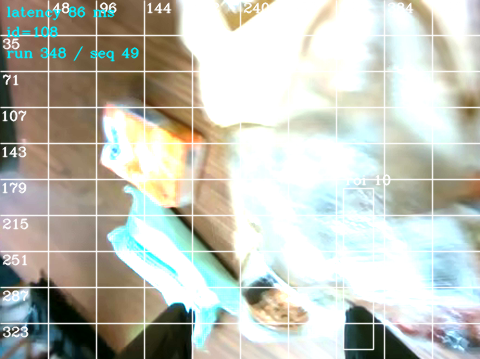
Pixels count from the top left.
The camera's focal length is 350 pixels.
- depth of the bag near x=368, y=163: 13.7 cm.
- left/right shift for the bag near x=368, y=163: Right 3.5 cm.
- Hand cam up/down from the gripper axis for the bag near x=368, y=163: Up.
